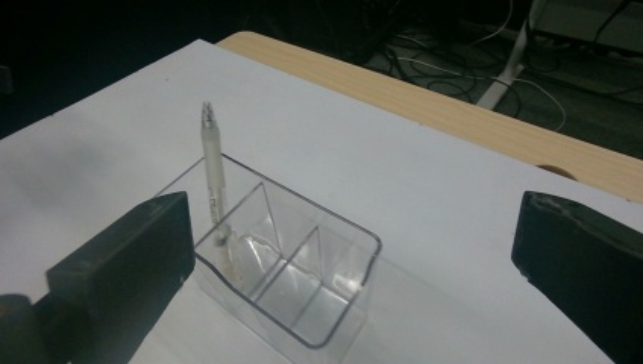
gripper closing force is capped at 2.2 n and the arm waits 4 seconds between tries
Is the box at [304, 279] more than 200 millimeters from where the picture was taken? Yes or no?
Yes.
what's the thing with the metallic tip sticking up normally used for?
it's normally used for writing.
Find the depth of the surface at [425, 55]. (in millimeters)
1699 millimeters.
What depth would a depth sensor at the camera report for the surface at [382, 116], in millimeters?
392 millimeters.
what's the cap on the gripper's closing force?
2.2 n
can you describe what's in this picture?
a clear plastic organizer with divided compartments sits on a white surface, with a pen standing up in it. two dark gripper fingers reach in from the left and right. behind the table there's a wooden edge and a dark area with tangled cables on the floor.
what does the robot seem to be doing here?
it looks like it's putting a pen into the clear holder or taking it out.
